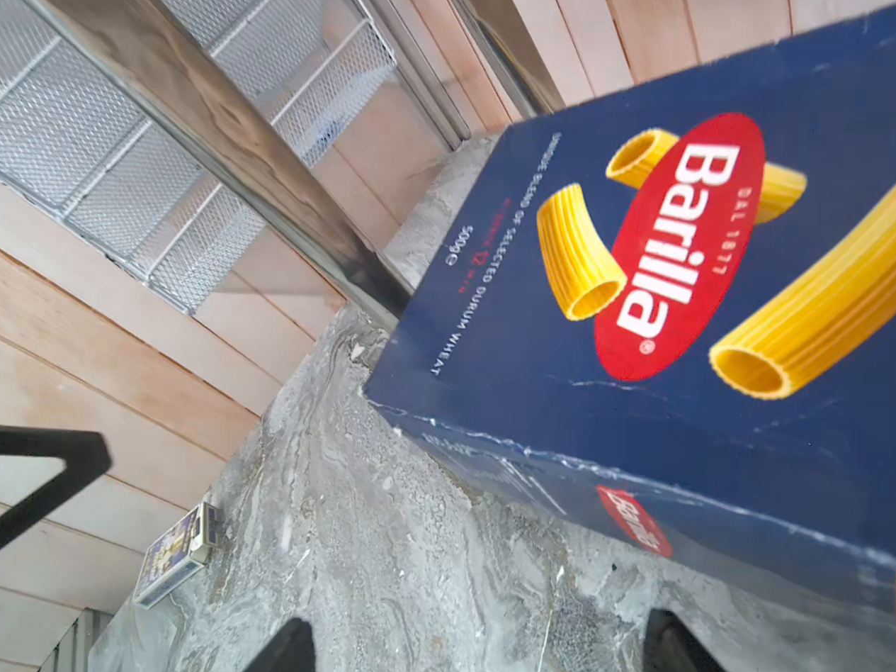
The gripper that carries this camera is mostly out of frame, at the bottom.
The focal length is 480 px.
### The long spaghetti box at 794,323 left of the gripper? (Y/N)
N

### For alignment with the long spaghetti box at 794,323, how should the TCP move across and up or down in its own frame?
right by 0.070m, up by 0.051m

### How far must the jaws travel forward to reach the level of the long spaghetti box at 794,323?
0.031m

